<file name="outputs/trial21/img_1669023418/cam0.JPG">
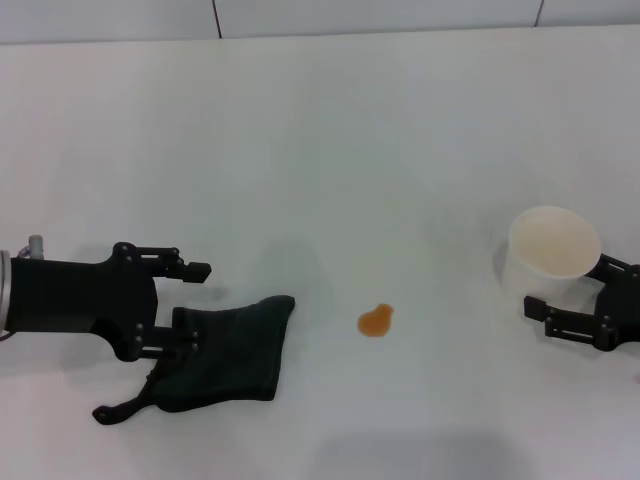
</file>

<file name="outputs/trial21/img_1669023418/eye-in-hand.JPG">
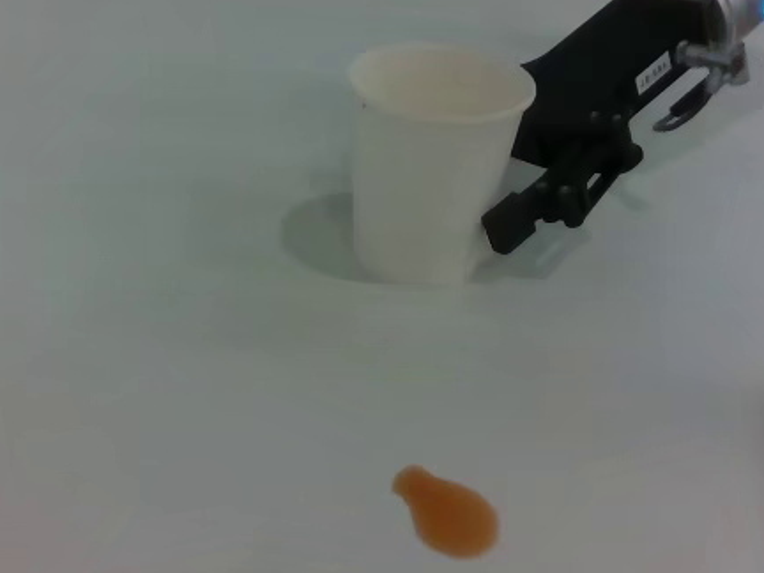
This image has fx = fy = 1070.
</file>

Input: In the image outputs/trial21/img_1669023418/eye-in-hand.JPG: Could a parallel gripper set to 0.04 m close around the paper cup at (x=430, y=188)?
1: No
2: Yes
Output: 1
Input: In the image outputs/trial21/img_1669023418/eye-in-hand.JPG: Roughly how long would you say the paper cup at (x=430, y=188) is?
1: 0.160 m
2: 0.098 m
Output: 2
